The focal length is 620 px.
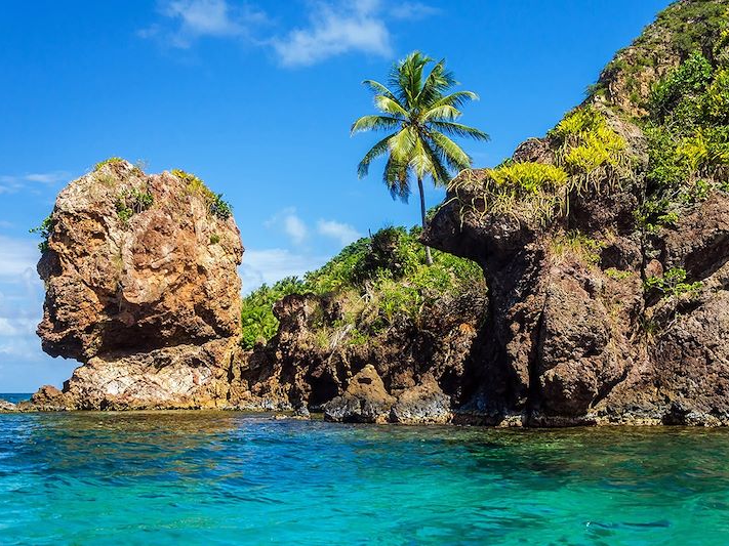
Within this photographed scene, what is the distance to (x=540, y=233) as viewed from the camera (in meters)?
14.4

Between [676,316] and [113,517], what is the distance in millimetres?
11999

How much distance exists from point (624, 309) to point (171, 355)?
18.2 m

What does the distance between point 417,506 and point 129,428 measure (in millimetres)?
11192

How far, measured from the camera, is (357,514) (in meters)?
6.81

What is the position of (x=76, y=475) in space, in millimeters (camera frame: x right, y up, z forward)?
(-4204, -2964, 9154)

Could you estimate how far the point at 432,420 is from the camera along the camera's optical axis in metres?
15.5

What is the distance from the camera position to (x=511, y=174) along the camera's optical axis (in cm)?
1477

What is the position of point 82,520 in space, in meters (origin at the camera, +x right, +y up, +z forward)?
(-2.97, -2.62, 6.61)

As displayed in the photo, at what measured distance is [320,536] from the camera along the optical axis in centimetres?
607

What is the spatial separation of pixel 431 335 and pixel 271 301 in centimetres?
1481

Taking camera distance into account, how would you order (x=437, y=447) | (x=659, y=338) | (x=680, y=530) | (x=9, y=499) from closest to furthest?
(x=680, y=530) → (x=9, y=499) → (x=437, y=447) → (x=659, y=338)

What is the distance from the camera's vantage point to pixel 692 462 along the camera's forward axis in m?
8.59

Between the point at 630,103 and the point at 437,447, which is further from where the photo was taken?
the point at 630,103

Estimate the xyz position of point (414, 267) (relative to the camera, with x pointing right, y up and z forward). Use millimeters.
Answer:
(1976, 201, 24409)

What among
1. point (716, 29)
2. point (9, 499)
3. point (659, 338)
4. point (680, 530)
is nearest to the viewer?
point (680, 530)

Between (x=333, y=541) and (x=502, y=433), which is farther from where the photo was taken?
(x=502, y=433)

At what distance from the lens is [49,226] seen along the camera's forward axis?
2525 cm

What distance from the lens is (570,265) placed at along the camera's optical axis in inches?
548

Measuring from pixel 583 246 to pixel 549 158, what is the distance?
2.55m

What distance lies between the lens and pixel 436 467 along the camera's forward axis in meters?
9.27

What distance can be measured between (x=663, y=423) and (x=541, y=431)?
2656 millimetres

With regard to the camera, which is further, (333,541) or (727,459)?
(727,459)
